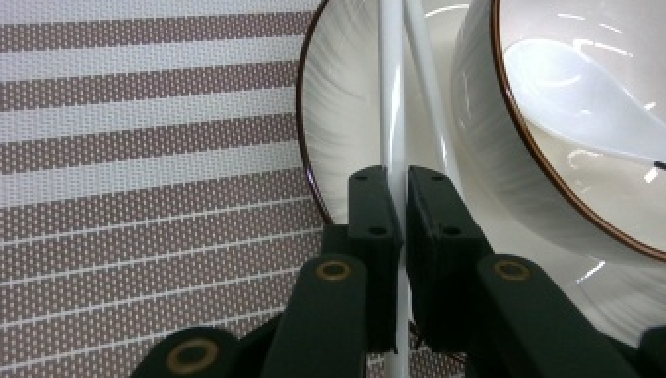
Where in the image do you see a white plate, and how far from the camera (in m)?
(339, 107), 0.161 m

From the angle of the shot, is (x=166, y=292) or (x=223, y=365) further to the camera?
(x=166, y=292)

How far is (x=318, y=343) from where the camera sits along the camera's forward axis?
0.056 m

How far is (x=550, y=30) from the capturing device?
0.503 ft

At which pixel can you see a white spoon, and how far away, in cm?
(586,107), 15.1 cm

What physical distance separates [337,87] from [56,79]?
0.338 ft

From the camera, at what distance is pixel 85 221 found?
15.3 cm

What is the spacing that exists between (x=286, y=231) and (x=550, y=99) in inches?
4.34

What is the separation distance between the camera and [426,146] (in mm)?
171

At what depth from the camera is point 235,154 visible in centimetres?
16.6

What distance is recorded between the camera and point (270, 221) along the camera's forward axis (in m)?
0.163

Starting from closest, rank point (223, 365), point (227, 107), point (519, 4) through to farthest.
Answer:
1. point (223, 365)
2. point (519, 4)
3. point (227, 107)

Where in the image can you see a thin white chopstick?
[391, 58]

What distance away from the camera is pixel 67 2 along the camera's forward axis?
0.552 ft

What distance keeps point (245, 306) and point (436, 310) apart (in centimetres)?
9.4

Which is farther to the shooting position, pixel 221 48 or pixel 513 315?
pixel 221 48

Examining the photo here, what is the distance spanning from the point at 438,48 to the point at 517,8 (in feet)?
0.122

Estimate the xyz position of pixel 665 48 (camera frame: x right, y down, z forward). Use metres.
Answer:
(0.122, -0.052, 0.147)

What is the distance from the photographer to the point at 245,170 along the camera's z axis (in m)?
0.165

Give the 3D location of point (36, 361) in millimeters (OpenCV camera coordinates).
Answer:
(-93, 54, 142)
